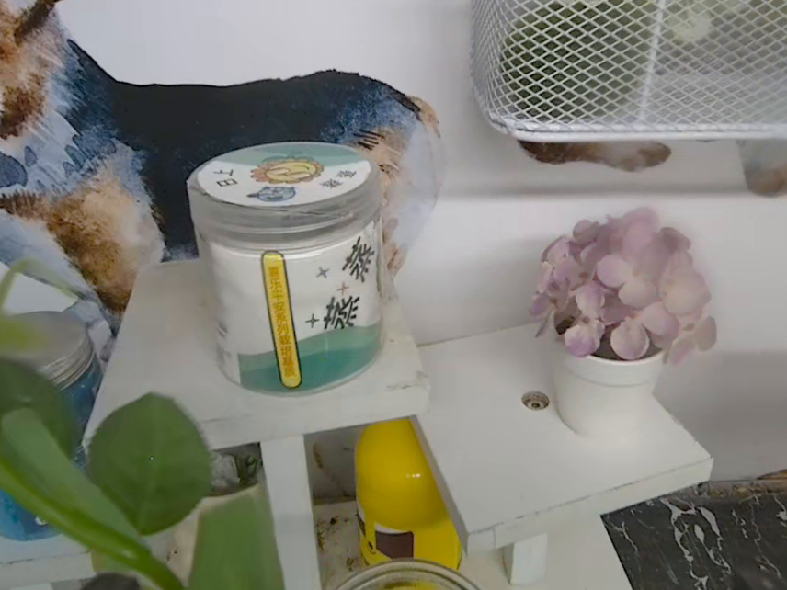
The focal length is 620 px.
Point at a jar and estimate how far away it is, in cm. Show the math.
Position in the image: (285, 203)
Edge pixels: (205, 276), (381, 259)
Size in pixels = √((381 - 205)² + (276 - 259)²) = 177 px
Actual size ≈ 7.4 cm
Distance from the camera = focal length × actual size / size in pixels = 620 × 7.4 / 177 = 25.9 cm
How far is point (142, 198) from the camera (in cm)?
42.5
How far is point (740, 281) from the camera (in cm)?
48.0
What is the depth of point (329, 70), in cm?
39.6
